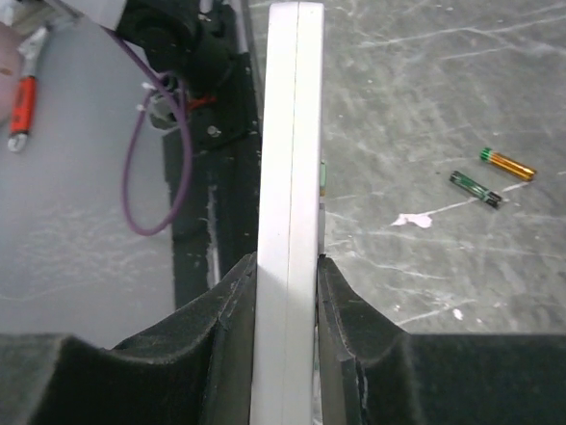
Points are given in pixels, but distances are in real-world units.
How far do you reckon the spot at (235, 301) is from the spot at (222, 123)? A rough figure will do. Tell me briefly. I'd say 15 inches.
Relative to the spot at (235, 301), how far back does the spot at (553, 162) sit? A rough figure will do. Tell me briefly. 8 inches, approximately.
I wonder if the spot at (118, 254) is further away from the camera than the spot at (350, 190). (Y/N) Y
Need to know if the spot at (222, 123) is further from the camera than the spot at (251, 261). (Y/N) Y
